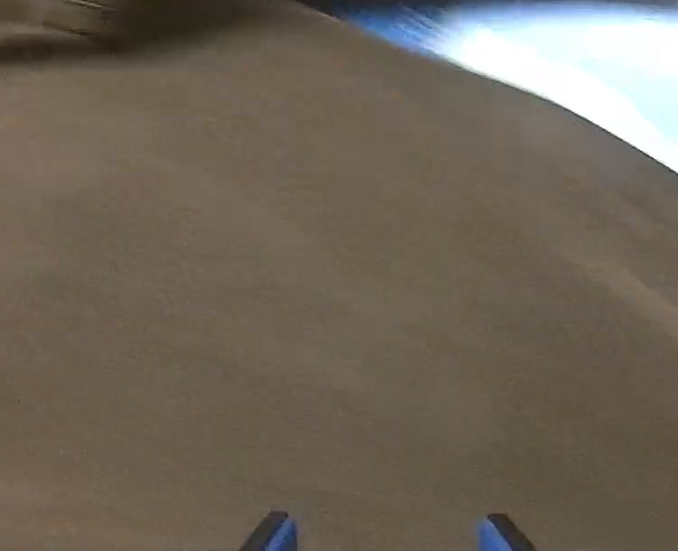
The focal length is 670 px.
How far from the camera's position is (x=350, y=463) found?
0.539ft

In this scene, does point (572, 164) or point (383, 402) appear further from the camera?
point (572, 164)

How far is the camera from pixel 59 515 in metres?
0.146

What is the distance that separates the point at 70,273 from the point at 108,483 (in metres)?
0.079

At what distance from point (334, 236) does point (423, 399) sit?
63 millimetres

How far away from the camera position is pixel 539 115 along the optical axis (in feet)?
0.814

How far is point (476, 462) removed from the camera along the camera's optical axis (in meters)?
0.166

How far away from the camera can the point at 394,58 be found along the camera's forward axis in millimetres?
267

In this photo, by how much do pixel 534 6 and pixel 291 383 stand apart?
0.239 m

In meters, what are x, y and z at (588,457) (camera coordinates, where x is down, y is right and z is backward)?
(0.048, 0.067, -0.167)

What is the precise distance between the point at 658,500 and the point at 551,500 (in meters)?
0.031

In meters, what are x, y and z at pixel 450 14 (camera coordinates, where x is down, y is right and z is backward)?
(-0.128, 0.051, -0.307)

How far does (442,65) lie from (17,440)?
20.8 centimetres

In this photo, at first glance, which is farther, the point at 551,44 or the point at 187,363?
the point at 551,44

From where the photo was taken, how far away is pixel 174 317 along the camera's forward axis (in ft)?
0.637

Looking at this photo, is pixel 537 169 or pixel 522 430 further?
pixel 537 169

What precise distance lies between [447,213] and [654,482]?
0.351 feet

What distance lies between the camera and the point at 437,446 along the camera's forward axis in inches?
6.65

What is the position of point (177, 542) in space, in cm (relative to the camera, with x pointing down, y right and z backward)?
(6.1, -3.9, -14.6)

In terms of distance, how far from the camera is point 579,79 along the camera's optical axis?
0.282 meters

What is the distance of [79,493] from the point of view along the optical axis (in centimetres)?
15.0
